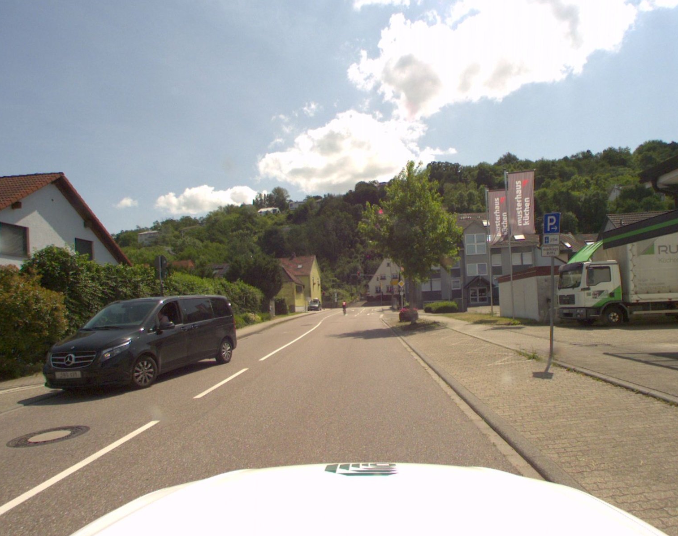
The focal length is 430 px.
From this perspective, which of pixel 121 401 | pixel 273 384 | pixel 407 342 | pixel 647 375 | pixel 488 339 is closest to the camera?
pixel 647 375

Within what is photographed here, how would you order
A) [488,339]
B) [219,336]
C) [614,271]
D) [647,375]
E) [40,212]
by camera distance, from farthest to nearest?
[40,212] > [614,271] > [488,339] > [219,336] > [647,375]

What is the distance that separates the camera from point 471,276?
2111 inches

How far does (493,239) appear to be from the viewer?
23.5 meters

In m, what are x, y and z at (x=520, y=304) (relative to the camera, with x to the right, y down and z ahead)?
(9.21, 1.86, 21.48)

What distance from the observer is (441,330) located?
17.7 m

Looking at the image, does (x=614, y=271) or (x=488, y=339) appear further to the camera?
(x=614, y=271)

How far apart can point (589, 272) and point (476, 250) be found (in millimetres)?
38670

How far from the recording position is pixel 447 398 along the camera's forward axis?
21.3 feet

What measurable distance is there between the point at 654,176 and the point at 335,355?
922cm

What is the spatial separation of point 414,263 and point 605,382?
15377mm

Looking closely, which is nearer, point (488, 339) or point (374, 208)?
point (488, 339)

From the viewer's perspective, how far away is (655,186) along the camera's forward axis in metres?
10.5

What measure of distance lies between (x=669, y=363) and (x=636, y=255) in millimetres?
10424

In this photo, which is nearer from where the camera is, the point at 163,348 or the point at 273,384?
the point at 273,384

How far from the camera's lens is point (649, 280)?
52.1ft

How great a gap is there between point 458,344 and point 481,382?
558cm

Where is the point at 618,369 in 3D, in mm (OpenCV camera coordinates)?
(4631, 1660, 6915)

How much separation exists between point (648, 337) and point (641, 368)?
6396 millimetres

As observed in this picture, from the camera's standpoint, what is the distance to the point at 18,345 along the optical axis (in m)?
11.6

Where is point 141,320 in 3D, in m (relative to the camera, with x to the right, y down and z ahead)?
(-4.67, 1.27, 10.47)

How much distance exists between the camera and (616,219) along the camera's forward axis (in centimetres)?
4394

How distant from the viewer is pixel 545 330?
1496cm
